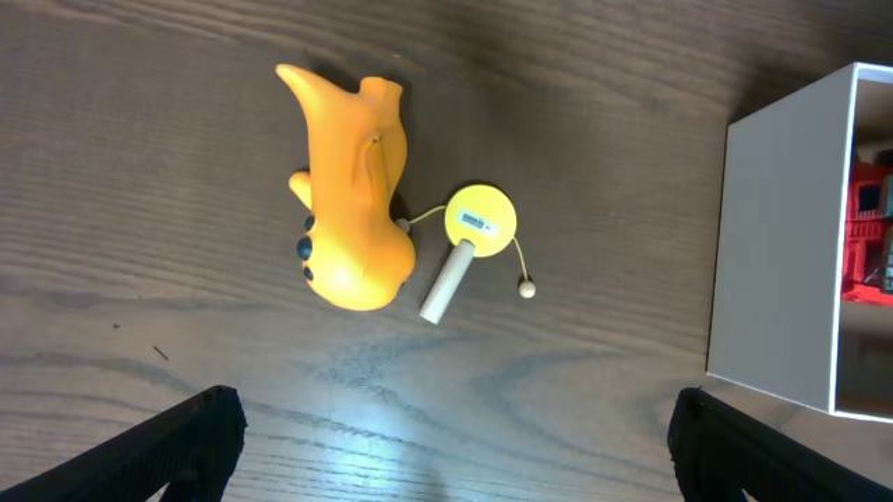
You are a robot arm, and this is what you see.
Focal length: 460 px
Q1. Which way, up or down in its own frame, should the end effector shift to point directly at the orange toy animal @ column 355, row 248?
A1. Go down.

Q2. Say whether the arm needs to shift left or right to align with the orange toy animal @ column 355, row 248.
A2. Left.

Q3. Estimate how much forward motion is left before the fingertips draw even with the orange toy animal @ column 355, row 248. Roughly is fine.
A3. The orange toy animal @ column 355, row 248: 16 centimeters.

